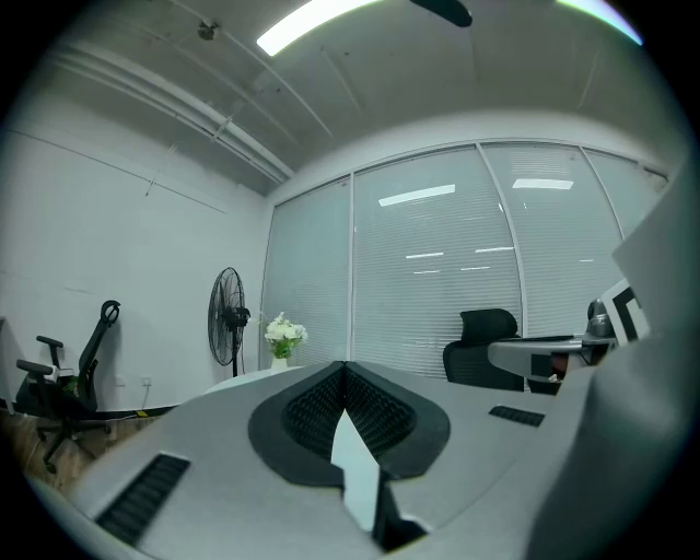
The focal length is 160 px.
Guess how far pixel (x=217, y=209) is from the lens. In millimetres, please.
Answer:
1486
What is the true 3D distance from pixel (x=397, y=315) to pixel (x=477, y=377) in millimetres?
Answer:
579
Please estimate how far pixel (x=238, y=382) lies from pixel (x=217, y=209). In millimetres, please.
Answer:
1807
Can you tell how far pixel (x=397, y=315) is from the camera in millimetres?
Answer:
1040
Does the camera see pixel (x=431, y=326) from a shorter distance than pixel (x=477, y=377)?
Answer:
no
